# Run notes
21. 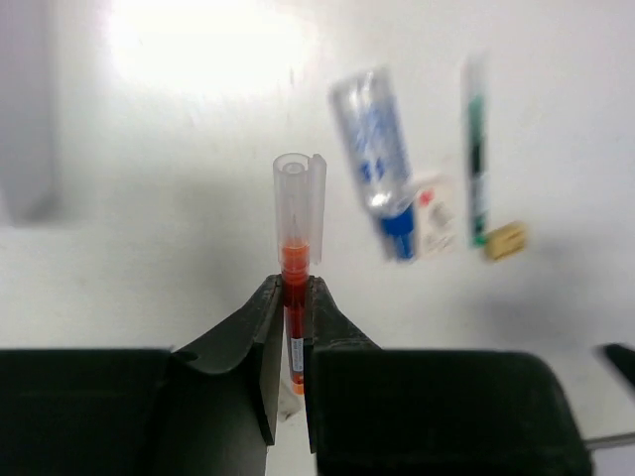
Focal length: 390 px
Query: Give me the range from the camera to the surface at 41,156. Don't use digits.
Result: Twenty-three centimetres
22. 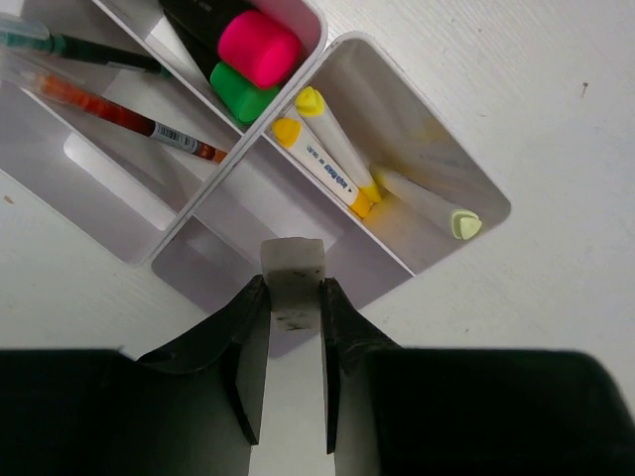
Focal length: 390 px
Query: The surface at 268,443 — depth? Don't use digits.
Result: Thirty-three centimetres
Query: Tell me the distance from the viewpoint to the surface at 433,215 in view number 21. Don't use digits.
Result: Twenty-nine centimetres
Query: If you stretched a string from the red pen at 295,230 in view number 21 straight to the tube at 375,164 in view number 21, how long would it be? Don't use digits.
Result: Fourteen centimetres
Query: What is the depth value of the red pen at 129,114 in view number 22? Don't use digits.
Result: Twenty centimetres
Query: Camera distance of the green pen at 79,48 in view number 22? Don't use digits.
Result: Seventeen centimetres
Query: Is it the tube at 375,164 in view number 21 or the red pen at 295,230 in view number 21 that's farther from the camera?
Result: The tube
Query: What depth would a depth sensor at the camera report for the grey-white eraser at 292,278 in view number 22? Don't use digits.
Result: Fourteen centimetres
